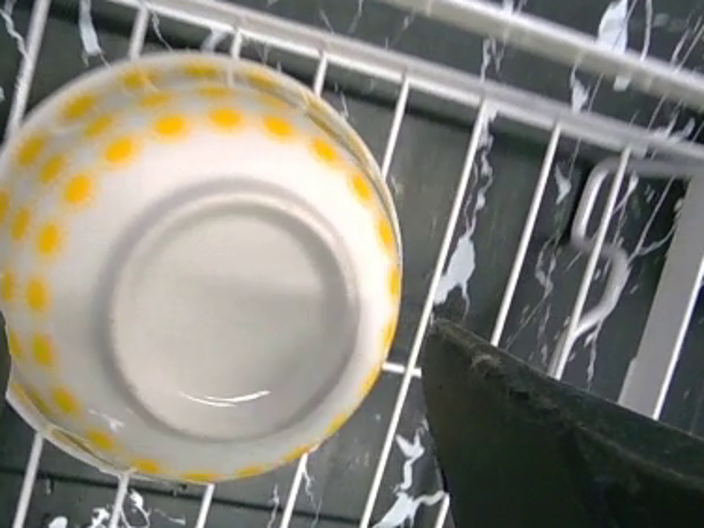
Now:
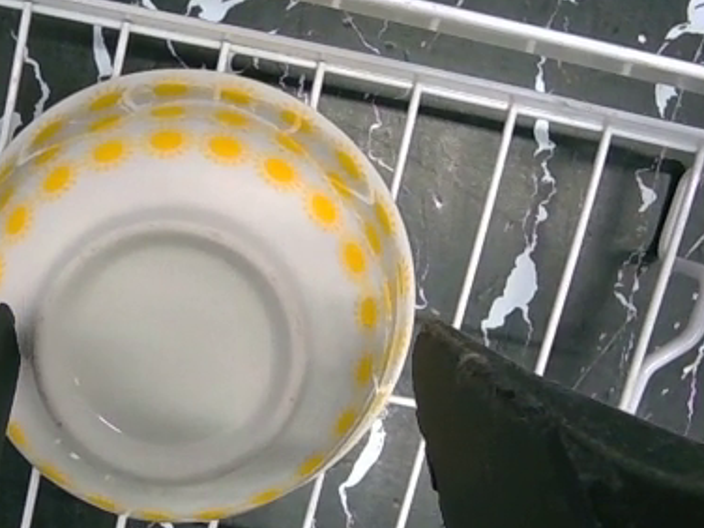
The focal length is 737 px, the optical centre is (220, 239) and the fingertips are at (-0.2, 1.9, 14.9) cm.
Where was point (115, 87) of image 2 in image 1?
[142, 64]
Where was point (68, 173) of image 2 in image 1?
[130, 144]
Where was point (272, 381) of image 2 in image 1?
[322, 347]
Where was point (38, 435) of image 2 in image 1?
[97, 403]
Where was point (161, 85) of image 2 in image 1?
[189, 66]
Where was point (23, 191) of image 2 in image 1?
[77, 161]
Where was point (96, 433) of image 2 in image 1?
[160, 398]
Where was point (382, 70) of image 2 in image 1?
[369, 60]
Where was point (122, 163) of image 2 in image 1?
[187, 137]
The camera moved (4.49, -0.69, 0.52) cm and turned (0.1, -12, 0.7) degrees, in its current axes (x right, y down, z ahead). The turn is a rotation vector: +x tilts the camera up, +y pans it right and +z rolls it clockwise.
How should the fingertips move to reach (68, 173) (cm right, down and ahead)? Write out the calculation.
Match in image 1: (130, 144)
Lens distortion: small
With the camera's turn undone = (130, 144) rotated by (-0.1, 12, -0.7) degrees = (284, 146)
Shift in x = 284 - 68 = 216 px
Pixels from centre = 284 - 220 = 64 px
Depth = (focal length * move right - pixels from centre * move ahead) / shift = (737 * 4.49 - 64 * 0.52) / 216 = (3309.13 - 33.28) / 216 = 3275.85 / 216 = 15.2 cm
Right of the camera = (x - centre x) * depth / focal length = (68 - 220) * 15.2 / 737 = -3.1 cm
Down from the camera = (y - centre y) * depth / focal length = (173 - 239) * 15.2 / 737 = -1.4 cm
From the fingertips = (right, down, depth) - fingertips = (-3.1, -1.4, 15.2) - (-0.2, 1.9, 14.9) = (-2.9, -3.3, 0.3) cm
If I closed now, would that point be between the fingertips? no
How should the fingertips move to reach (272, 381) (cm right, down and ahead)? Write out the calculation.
Match in image 1: (322, 347)
Lens distortion: small
With the camera's turn undone = (322, 347) rotated by (-0.1, 12, -0.7) degrees = (488, 352)
Shift in x = 488 - 272 = 216 px
Pixels from centre = 488 - 220 = 268 px
Depth = (focal length * move right - pixels from centre * move ahead) / shift = (737 * 4.49 - 268 * 0.52) / 216 = (3309.13 - 139.36) / 216 = 3169.77 / 216 = 14.7 cm
Right of the camera = (x - centre x) * depth / focal length = (272 - 220) * 14.7 / 737 = 1.0 cm
Down from the camera = (y - centre y) * depth / focal length = (381 - 239) * 14.7 / 737 = 2.8 cm
From the fingertips = (right, down, depth) - fingertips = (1.0, 2.8, 14.7) - (-0.2, 1.9, 14.9) = (1.2, 0.9, -0.2) cm
If I closed now, would that point be between the fingertips? yes
